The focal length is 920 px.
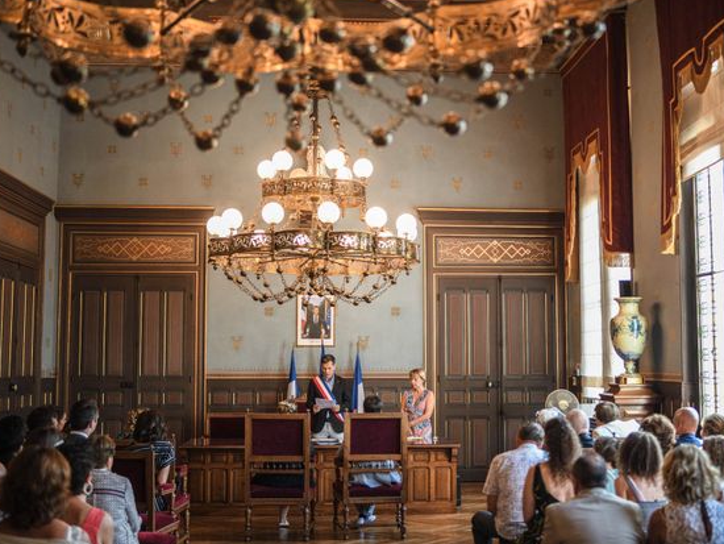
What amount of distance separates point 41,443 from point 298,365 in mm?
7585

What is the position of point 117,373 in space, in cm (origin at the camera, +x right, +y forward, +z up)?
(-326, 1228, -135)

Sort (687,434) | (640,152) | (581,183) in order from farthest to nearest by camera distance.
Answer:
(581,183) → (640,152) → (687,434)

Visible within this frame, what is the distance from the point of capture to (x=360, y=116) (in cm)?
1252

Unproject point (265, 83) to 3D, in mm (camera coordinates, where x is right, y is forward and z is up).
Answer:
(-1326, 12605, 2581)

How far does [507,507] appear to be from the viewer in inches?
213

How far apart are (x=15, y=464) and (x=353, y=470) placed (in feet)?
16.8

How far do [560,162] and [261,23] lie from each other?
33.7ft

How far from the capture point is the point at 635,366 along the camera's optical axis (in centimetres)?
932

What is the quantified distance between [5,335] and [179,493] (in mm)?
3472

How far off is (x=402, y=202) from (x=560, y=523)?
9.01 m

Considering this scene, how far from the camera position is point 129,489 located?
5021 mm

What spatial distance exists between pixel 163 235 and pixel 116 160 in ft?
4.02

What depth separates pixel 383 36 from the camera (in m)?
3.34

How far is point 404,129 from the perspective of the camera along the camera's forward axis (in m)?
12.7

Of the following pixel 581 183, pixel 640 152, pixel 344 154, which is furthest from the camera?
pixel 581 183

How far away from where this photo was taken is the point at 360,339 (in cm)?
1239

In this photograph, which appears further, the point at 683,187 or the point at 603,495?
the point at 683,187

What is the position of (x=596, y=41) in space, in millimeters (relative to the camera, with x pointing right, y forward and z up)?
(2799, 10874, 2744)

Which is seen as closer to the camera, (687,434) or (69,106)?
(69,106)

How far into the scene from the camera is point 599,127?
10.7 m

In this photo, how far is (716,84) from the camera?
26.5 feet

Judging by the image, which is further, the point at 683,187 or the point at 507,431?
the point at 507,431
